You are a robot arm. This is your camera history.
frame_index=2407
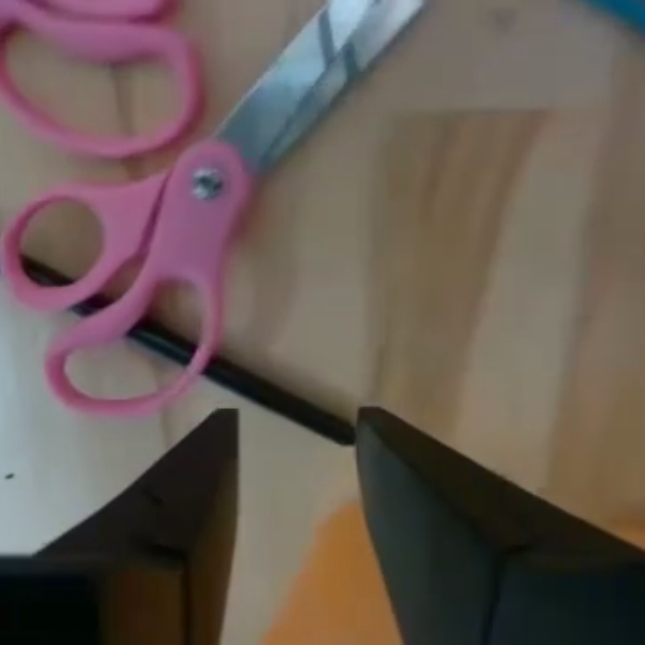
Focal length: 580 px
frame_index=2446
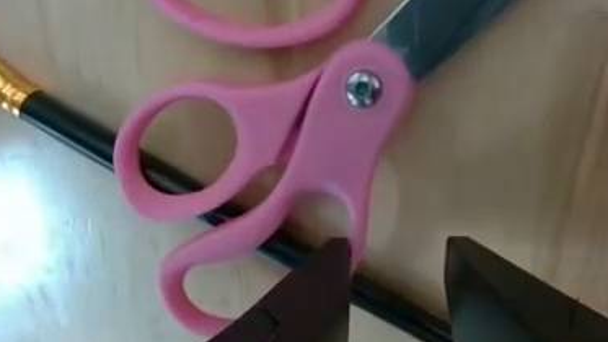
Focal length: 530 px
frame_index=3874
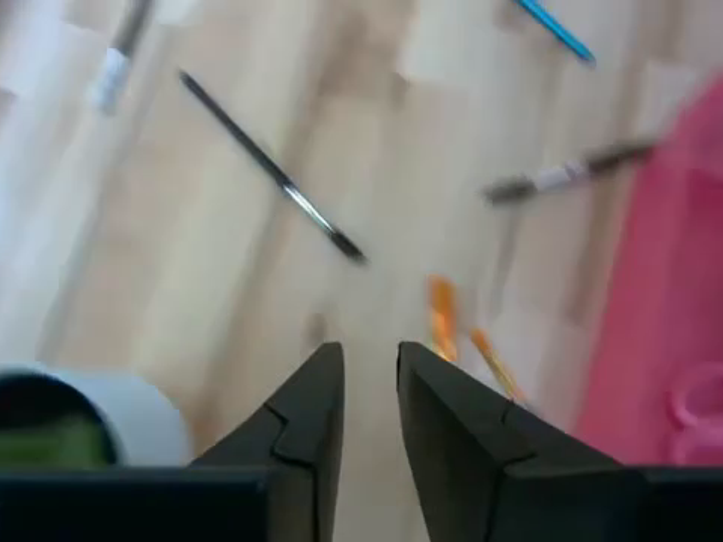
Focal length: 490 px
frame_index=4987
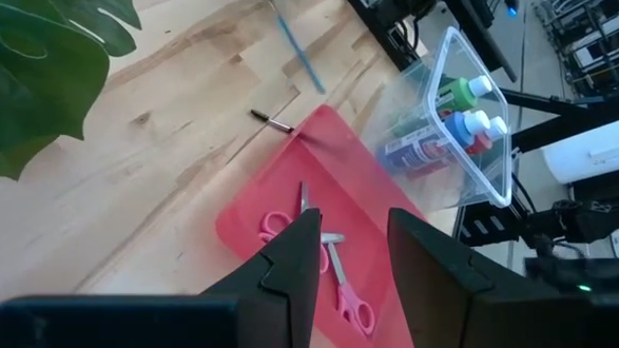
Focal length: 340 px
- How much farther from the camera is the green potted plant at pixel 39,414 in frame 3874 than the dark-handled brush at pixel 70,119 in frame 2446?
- 5.7 centimeters.
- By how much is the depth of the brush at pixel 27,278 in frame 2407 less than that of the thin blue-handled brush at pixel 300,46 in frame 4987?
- 35.4 centimeters.
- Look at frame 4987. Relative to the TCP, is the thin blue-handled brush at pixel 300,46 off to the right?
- No.
